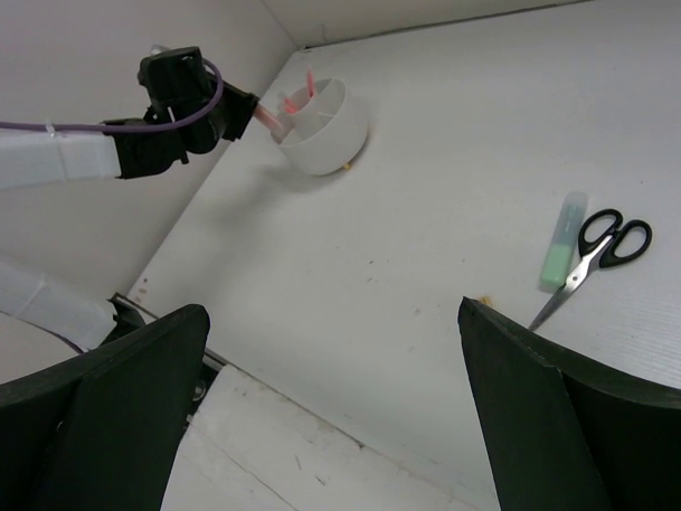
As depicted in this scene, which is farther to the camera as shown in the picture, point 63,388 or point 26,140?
point 26,140

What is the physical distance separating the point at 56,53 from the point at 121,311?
0.49 metres

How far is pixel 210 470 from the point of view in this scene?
56.2cm

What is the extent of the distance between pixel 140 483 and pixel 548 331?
0.42 m

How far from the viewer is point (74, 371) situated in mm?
89

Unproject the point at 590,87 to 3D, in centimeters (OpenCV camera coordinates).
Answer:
(32.4, -21.7, 55.9)

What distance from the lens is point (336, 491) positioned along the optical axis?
46.3 cm

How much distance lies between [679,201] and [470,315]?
1.393 ft

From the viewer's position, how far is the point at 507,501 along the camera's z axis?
0.346 feet

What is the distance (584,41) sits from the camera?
60.5 centimetres

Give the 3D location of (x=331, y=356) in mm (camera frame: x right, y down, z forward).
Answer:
(-11, 126, 556)

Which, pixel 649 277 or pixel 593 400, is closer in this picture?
pixel 593 400

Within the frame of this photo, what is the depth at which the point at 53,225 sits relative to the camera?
801 mm

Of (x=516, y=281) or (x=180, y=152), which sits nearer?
(x=516, y=281)

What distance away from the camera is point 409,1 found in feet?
2.74

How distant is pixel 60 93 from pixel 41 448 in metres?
0.89

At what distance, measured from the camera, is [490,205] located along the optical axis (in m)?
0.55

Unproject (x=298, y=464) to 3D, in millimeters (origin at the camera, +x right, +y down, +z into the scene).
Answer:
(-48, 238, 502)

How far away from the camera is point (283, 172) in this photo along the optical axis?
82.8cm

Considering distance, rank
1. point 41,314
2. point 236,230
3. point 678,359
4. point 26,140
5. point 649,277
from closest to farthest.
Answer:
1. point 678,359
2. point 649,277
3. point 26,140
4. point 41,314
5. point 236,230

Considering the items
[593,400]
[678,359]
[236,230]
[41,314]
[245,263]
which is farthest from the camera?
[236,230]

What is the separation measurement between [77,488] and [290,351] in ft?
1.72

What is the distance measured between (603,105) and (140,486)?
62.0cm
